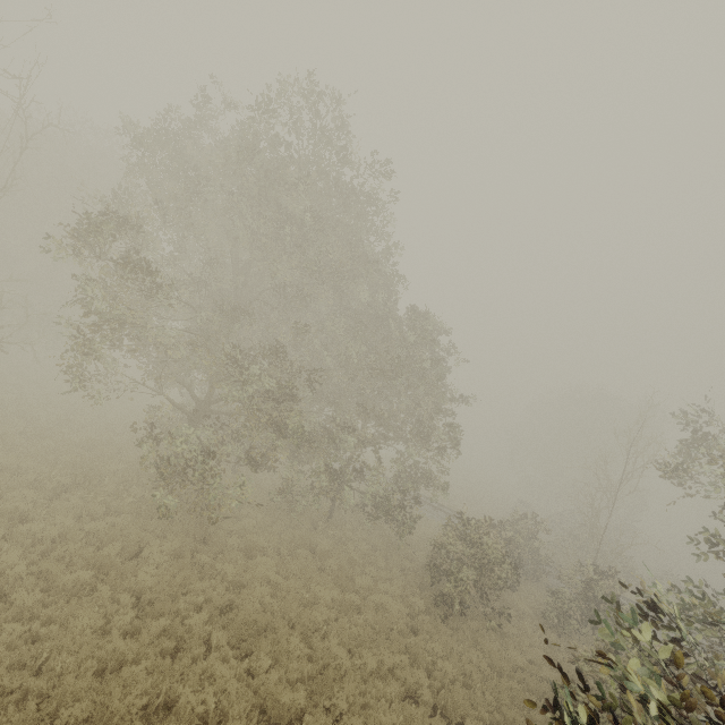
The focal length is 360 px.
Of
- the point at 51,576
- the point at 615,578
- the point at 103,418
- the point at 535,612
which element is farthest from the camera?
the point at 103,418

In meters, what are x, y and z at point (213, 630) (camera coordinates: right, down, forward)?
(-3.60, 6.48, 8.77)

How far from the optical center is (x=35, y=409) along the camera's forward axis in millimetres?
17297

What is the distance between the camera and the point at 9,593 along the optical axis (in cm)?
778

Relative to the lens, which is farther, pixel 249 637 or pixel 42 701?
pixel 249 637

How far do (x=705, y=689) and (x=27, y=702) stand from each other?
30.9 feet

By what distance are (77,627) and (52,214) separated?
83.3 feet

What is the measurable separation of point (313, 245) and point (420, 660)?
1390cm

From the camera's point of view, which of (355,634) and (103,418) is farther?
(103,418)

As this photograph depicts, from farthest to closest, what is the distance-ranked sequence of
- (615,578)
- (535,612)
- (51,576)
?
(535,612) > (615,578) > (51,576)

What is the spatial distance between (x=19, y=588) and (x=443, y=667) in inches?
426

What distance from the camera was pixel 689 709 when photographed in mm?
3648

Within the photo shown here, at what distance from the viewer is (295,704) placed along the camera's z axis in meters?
7.49

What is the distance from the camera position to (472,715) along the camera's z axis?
9156 millimetres

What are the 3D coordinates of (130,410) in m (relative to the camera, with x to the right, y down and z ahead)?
(-14.27, 2.97, 22.33)

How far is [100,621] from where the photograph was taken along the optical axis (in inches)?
301

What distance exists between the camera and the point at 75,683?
6273 mm

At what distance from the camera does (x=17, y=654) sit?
6.70m

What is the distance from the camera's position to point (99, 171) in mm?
25484

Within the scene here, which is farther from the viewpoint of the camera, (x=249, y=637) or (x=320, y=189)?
(x=320, y=189)

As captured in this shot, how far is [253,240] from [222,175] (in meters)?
2.56
